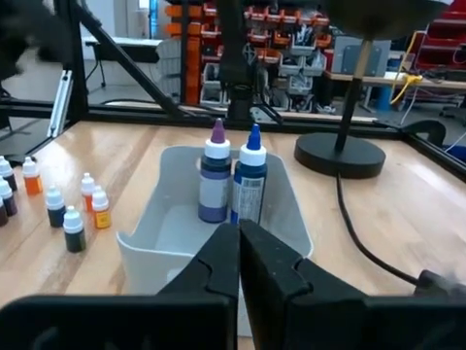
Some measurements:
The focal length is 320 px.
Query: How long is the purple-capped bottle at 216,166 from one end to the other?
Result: 12 cm
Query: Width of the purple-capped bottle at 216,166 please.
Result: 3 cm
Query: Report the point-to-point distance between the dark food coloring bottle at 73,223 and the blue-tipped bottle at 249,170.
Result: 18 cm
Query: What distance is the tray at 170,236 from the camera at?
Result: 34 cm
